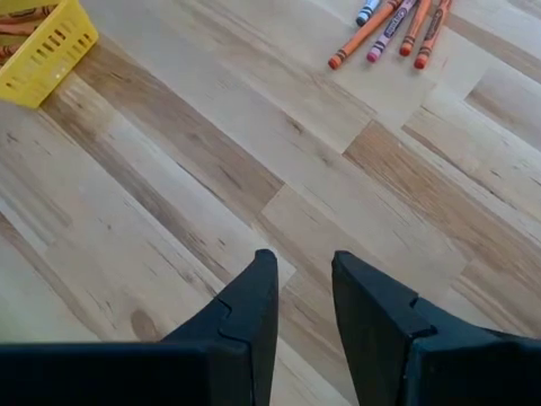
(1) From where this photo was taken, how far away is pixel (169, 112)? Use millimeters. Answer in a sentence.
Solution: The scene depth at pixel (169, 112) is 310mm.
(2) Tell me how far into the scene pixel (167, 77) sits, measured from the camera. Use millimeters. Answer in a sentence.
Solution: Pixel (167, 77) is at a depth of 317mm.
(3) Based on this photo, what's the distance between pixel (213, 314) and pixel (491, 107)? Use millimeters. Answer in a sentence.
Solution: The actual distance between pixel (213, 314) and pixel (491, 107) is close to 284mm.
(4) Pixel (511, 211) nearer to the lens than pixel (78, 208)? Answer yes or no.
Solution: yes
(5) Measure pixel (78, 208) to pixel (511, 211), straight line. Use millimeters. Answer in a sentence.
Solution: The segment joining pixel (78, 208) and pixel (511, 211) has a length of 335mm.
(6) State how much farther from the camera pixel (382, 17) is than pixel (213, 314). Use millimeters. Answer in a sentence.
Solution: Pixel (382, 17) is more remote from the camera than pixel (213, 314) by 224mm.
